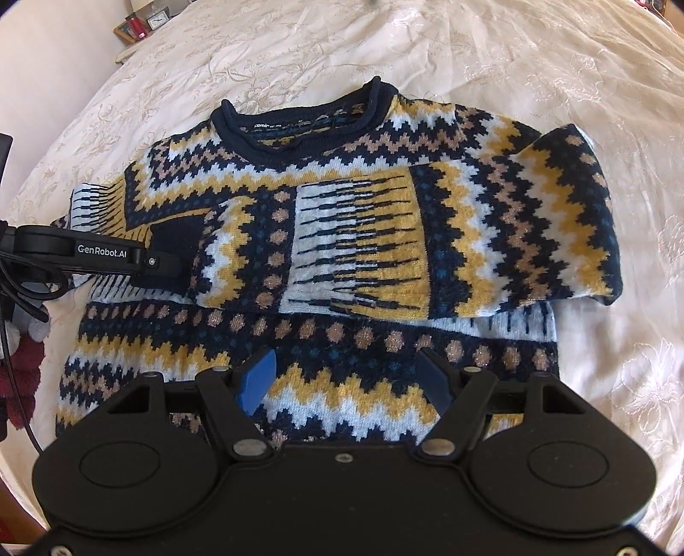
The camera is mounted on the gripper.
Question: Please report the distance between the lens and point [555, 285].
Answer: ~14.6 centimeters

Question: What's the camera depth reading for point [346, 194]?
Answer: ~21.7 centimeters

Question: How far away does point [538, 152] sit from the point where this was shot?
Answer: ~18.2 centimeters

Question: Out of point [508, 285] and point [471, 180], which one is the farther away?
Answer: point [471, 180]

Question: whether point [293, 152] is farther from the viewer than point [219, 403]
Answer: yep

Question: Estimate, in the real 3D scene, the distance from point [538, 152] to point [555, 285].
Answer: ~10.1 centimeters

